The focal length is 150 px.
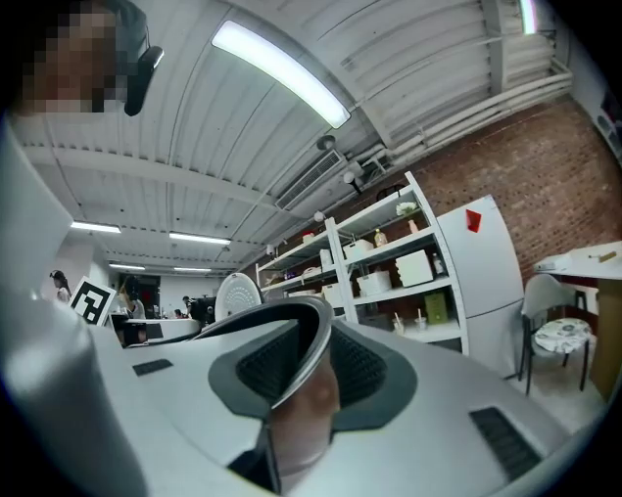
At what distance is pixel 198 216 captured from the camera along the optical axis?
95.83 inches

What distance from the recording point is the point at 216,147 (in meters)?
1.369

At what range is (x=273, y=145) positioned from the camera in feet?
5.084

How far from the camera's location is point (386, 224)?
1.773 meters

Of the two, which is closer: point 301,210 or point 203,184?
point 203,184

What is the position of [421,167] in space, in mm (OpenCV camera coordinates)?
(1447, -1069, 1525)

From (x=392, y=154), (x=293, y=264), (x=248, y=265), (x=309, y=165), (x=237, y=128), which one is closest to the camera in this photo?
(x=237, y=128)

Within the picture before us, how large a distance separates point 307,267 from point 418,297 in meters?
1.863

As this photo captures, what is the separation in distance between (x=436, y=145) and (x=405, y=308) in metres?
2.036

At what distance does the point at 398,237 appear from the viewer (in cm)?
169.5

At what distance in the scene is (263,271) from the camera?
312.7cm

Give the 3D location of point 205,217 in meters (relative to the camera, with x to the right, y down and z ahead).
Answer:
(-2.063, -0.603, 2.518)

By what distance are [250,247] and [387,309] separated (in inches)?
153.12

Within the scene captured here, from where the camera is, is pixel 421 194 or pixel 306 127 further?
pixel 306 127

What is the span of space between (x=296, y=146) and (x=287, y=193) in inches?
27.30

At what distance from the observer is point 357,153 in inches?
71.87

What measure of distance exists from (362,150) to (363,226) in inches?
43.95

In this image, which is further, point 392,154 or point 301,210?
point 301,210

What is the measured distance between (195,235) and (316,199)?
7.601ft

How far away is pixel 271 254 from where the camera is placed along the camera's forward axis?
110.03 inches

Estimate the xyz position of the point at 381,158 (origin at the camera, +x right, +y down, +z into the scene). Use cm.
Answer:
(90.8, -117.9, 163.4)

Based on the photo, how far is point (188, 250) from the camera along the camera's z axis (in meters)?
3.578

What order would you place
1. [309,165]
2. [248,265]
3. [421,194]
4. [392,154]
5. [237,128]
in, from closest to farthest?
[421,194] < [237,128] < [392,154] < [309,165] < [248,265]
